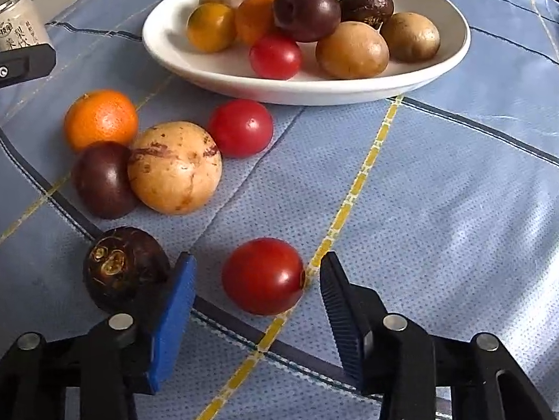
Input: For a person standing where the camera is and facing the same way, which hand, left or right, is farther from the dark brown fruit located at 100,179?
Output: right
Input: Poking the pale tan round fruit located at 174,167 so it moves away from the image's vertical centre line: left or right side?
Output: right
